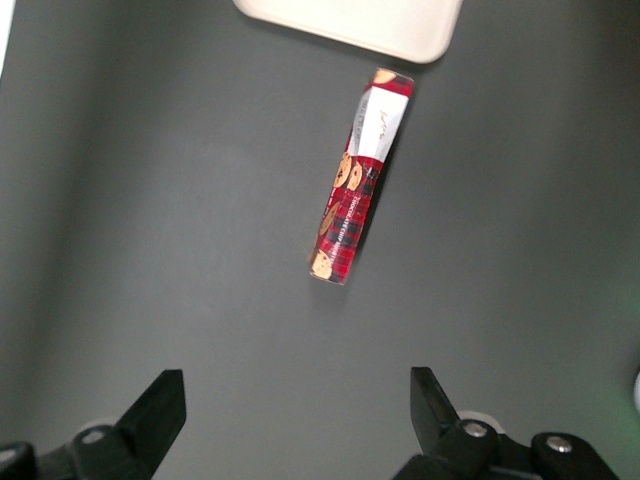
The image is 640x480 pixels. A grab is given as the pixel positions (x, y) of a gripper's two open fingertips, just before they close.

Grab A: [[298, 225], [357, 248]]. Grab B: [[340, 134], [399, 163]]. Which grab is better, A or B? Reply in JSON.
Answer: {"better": "B", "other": "off_balance"}

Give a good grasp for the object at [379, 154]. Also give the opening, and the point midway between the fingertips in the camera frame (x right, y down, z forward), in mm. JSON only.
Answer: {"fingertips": [[340, 174], [381, 188]], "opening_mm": 49, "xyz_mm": [42, -72, 437]}

